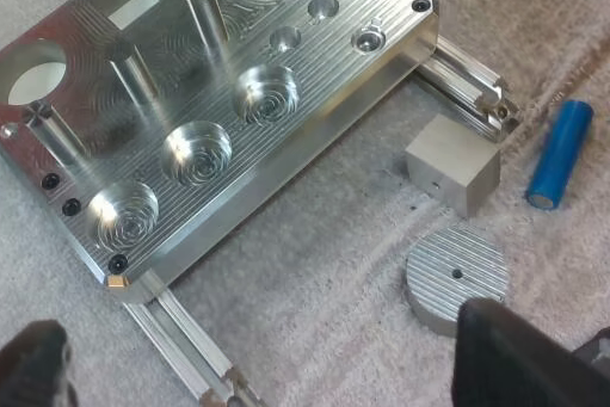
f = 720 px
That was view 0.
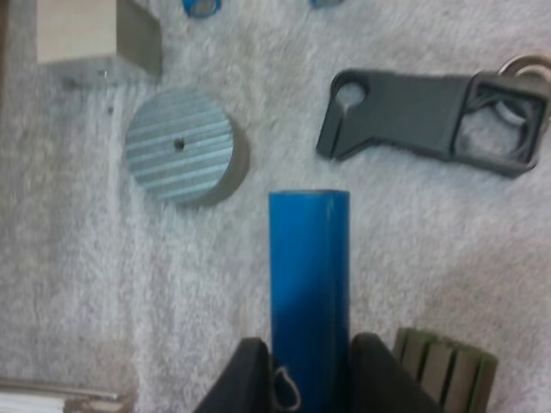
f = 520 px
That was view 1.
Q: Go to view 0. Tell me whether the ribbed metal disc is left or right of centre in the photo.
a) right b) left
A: a) right
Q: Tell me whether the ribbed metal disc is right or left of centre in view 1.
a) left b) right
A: a) left
